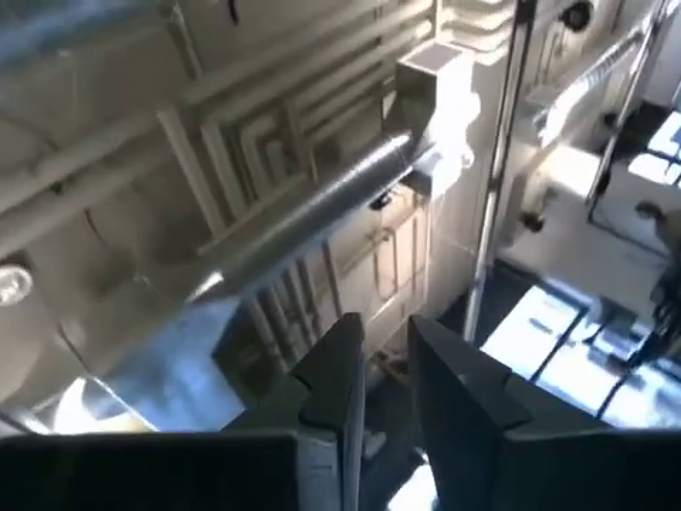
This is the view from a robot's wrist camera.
Query: What's the camera depth reading for the spot at pixel (502,148)?
A: 1.72 m B: 0.93 m C: 5.84 m D: 3.16 m
Result: D
Query: Which object has the greater depth, the spot at pixel (629,243) or the spot at pixel (441,84)?
A: the spot at pixel (629,243) B: the spot at pixel (441,84)
Result: A
Query: What's the z-distance of the spot at pixel (519,242) from the camera?
A: 4.98 m B: 3.40 m C: 7.30 m
Result: A
Query: Distance of the spot at pixel (620,393) from the lens?
A: 1.94 m B: 3.99 m C: 0.46 m D: 0.94 m
Result: B
Query: how far away is the spot at pixel (519,247) from the camera in this shot
A: 4.95 m B: 2.72 m
Result: A
Query: i need the depth for the spot at pixel (165,260)
A: 1.04 m B: 6.89 m C: 3.67 m D: 1.96 m
Result: D
